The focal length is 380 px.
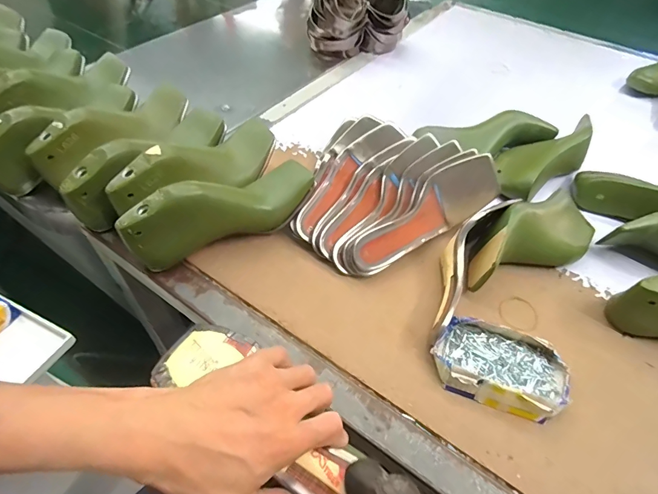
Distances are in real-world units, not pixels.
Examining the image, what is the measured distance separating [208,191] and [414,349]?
0.287 metres

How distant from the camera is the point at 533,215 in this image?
473 millimetres

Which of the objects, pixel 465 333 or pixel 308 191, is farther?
pixel 308 191

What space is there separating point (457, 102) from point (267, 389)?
730 mm

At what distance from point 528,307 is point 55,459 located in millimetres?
468

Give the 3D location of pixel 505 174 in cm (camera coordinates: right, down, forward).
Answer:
(27.0, -11.1, 58.8)

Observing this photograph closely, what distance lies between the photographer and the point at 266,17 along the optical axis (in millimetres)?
1485

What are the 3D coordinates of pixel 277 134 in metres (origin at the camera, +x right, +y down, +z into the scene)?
(-0.089, -0.193, 0.659)

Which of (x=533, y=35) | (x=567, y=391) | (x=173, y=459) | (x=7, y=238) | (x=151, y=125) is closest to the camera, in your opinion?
(x=173, y=459)

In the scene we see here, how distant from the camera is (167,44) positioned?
962 mm

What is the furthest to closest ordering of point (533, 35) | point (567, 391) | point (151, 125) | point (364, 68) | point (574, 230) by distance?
1. point (533, 35)
2. point (364, 68)
3. point (151, 125)
4. point (574, 230)
5. point (567, 391)

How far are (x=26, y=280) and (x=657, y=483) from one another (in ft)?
4.245

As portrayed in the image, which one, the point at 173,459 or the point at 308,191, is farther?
the point at 308,191

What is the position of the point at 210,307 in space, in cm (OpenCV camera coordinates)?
(-13.4, 6.9, 43.5)

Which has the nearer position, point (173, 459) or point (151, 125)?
point (173, 459)

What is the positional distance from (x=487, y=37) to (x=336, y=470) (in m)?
1.045

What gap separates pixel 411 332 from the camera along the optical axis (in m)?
0.430

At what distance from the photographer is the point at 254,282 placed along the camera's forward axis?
18.41 inches

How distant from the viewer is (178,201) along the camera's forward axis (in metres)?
0.410

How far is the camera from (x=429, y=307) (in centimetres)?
45.2

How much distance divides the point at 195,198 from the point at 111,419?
0.817 feet

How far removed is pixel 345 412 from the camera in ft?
1.213

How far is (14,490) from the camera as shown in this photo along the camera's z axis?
2.083 ft
